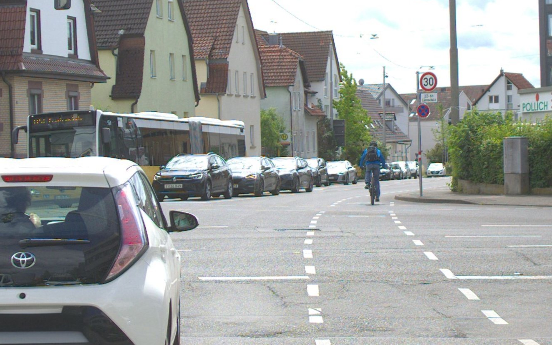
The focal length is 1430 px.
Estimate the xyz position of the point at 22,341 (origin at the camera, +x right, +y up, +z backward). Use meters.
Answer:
(-1.37, -0.91, -7.72)

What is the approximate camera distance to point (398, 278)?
16655 millimetres

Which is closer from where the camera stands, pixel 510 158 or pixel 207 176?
pixel 510 158

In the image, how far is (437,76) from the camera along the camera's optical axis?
42.8 metres

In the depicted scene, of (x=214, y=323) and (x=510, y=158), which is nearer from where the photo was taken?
(x=214, y=323)

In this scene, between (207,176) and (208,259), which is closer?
(208,259)

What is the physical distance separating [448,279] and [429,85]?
86.2 feet

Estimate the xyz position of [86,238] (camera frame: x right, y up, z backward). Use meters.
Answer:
(-1.04, -0.36, -7.81)

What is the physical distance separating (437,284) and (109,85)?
165ft

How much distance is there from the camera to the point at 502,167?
41.4m

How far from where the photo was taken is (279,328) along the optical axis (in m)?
12.5

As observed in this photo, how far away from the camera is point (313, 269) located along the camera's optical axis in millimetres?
17533

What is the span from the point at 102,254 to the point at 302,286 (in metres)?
8.38

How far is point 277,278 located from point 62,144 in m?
30.2

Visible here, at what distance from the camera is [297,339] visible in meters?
11.9

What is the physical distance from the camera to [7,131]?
52180mm

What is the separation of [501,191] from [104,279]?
113 ft

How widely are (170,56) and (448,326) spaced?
183 ft

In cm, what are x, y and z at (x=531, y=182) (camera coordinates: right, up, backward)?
(690, -26, -3892)

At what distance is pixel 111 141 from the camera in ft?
144

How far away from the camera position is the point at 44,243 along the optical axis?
315 inches

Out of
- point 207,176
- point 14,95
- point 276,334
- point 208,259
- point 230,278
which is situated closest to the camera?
point 276,334

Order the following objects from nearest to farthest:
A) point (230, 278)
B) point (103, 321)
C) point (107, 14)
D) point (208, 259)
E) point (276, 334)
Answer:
point (103, 321) → point (276, 334) → point (230, 278) → point (208, 259) → point (107, 14)
